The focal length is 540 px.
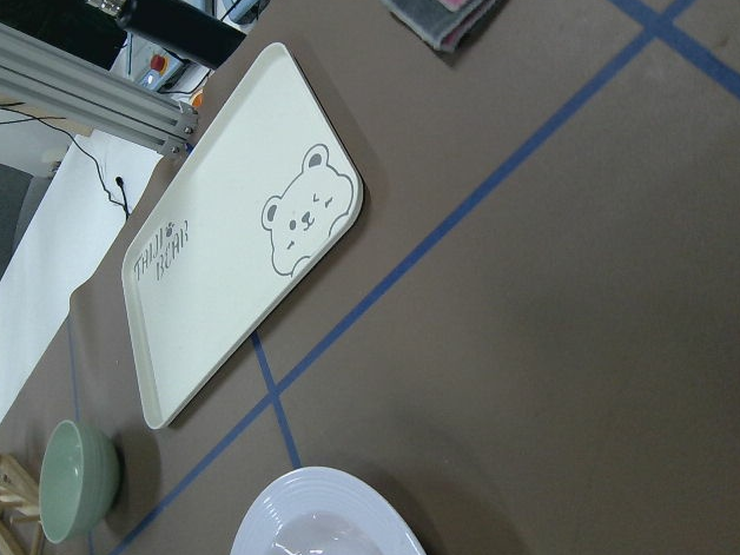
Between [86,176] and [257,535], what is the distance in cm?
110.7

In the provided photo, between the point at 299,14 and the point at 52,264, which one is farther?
the point at 52,264

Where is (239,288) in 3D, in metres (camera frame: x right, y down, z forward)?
(-0.130, 0.011, 0.542)

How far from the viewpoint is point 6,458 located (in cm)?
92.2

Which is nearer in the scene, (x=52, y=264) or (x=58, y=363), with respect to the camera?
(x=58, y=363)

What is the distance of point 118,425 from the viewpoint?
67.4 cm

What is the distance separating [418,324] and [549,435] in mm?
117

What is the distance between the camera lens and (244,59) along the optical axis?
24.50 inches

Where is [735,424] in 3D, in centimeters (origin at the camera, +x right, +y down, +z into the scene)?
(16.8, 6.8, 25.0)

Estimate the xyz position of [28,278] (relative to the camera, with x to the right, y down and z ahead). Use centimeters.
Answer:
(-90.2, 0.3, 143.1)

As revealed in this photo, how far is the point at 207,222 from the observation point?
61.2 cm

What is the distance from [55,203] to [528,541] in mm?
1443

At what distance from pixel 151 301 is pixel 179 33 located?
1.258 feet

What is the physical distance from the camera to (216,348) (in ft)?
1.807

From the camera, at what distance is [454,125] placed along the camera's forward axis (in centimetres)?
39.6

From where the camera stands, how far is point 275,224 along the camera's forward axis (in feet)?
1.710

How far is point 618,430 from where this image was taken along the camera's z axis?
11.16 inches

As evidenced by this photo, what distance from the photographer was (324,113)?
1.624ft

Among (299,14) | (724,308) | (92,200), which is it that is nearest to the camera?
(724,308)

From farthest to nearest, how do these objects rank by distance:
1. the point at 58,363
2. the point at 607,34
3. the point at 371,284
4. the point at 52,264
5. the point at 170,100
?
the point at 52,264
the point at 58,363
the point at 170,100
the point at 371,284
the point at 607,34

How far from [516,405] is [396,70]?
285mm

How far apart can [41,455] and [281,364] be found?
593mm

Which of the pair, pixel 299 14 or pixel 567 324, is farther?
pixel 299 14
